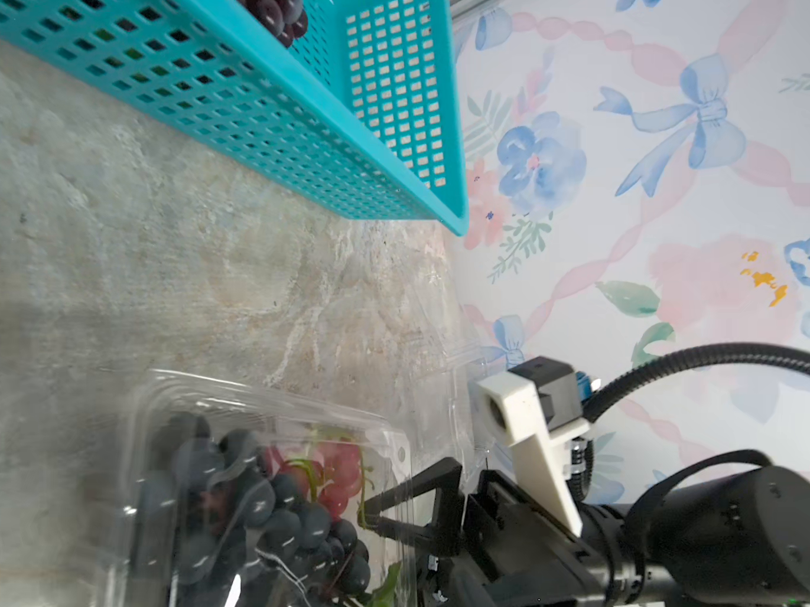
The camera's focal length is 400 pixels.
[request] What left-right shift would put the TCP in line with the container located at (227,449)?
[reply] left 6 centimeters
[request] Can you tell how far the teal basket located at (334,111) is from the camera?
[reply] 16 centimeters
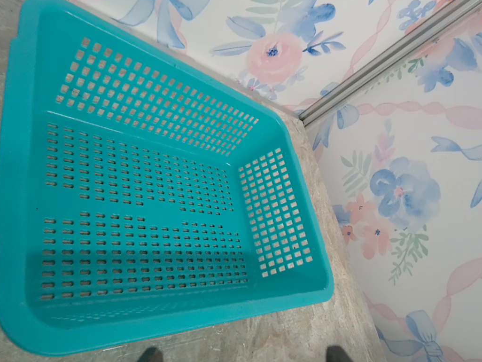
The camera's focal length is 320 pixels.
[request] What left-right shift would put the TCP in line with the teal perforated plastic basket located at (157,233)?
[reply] left 10 centimeters
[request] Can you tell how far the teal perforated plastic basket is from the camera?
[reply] 36 centimeters
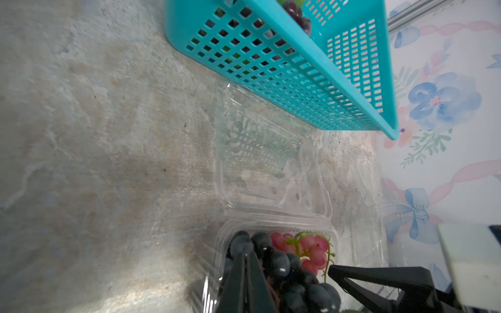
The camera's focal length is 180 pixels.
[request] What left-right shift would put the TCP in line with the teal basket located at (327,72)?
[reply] right 6 centimeters
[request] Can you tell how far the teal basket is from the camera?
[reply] 13 centimeters
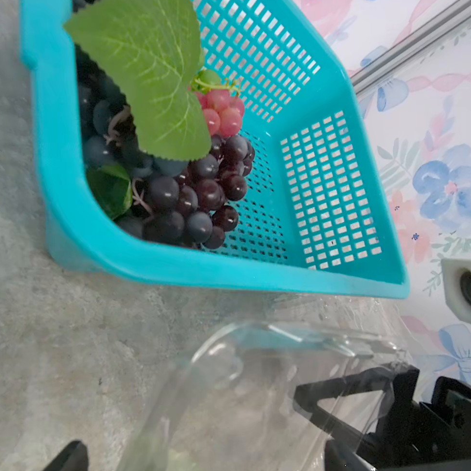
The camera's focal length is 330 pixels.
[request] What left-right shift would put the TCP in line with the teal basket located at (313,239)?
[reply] right 12 centimeters
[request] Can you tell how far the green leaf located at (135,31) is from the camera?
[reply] 12 centimeters
